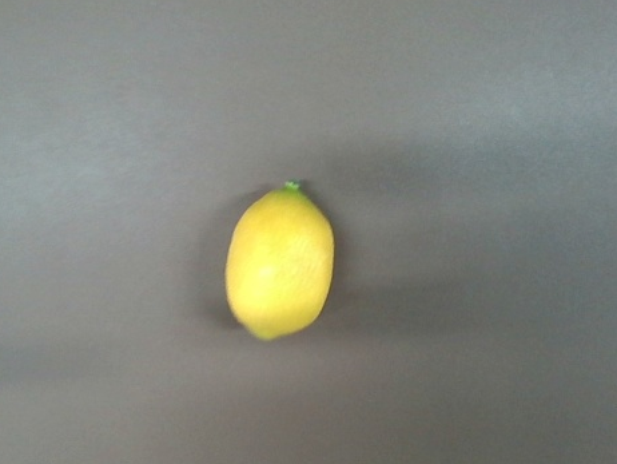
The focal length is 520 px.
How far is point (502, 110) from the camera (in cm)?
31.6
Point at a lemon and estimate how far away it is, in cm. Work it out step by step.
Pixel: (281, 249)
Edge pixels: (279, 189), (279, 336)
Size in the image = 336 - 189 = 147 px
Actual size ≈ 8.6 cm
Distance = focal length · actual size / size in the image = 520 · 8.6 / 147 = 30.4 cm
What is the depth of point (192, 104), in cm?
31.6
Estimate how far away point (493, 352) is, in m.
0.35
